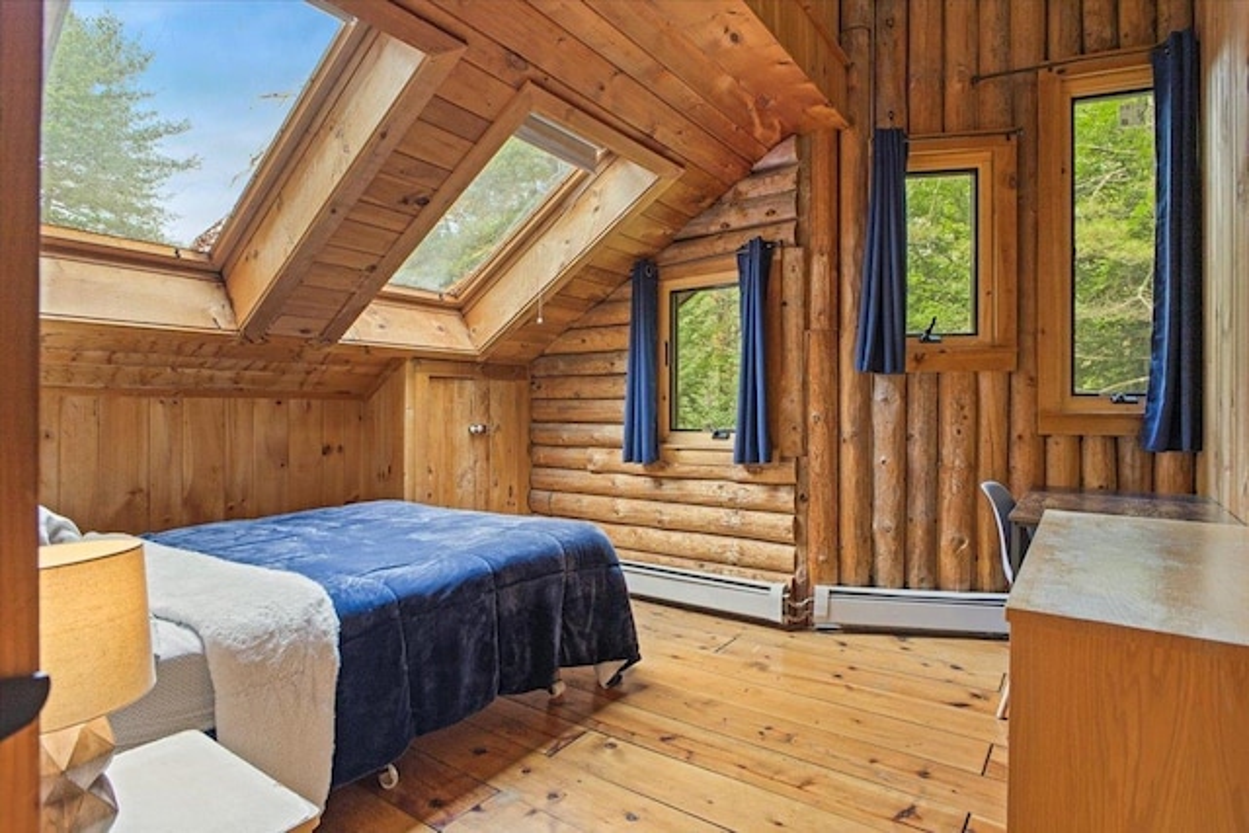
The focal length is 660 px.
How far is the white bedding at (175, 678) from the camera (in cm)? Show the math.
Opposite edges: (155, 617), (155, 740)
Physical size ≈ 29.8 cm
Apparent size = 740 - 617 = 123 px
Depth = focal length · physical size / apparent size = 660 · 29.8 / 123 = 159.9 cm
